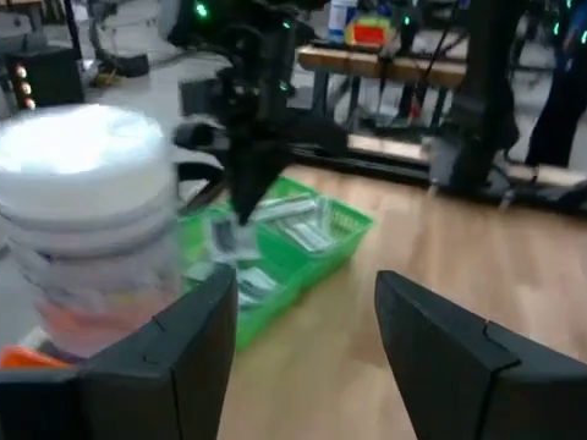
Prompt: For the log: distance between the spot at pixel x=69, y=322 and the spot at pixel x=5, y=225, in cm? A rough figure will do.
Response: 7 centimeters.

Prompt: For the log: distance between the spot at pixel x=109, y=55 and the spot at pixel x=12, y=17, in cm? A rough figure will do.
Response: 93 centimeters.

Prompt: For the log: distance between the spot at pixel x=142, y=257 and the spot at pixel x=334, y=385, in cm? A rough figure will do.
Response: 20 centimeters.

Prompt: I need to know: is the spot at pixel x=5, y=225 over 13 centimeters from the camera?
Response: Yes.

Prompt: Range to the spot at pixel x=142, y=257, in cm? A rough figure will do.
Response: 24 centimeters.

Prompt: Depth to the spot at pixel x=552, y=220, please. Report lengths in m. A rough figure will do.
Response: 0.60 meters.

